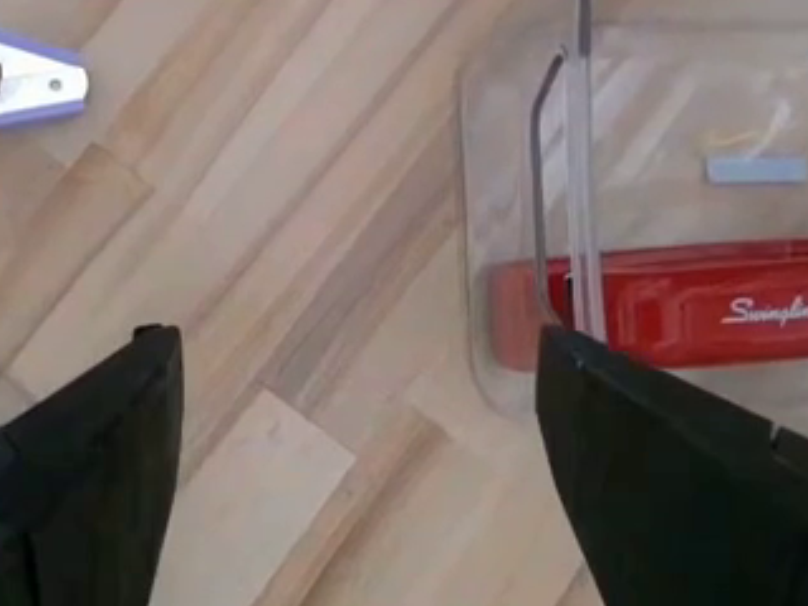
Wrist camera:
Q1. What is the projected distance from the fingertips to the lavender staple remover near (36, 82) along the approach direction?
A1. 6.4 in

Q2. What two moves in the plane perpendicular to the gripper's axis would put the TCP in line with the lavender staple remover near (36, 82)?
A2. Left by 3.6 in, up by 0.4 in

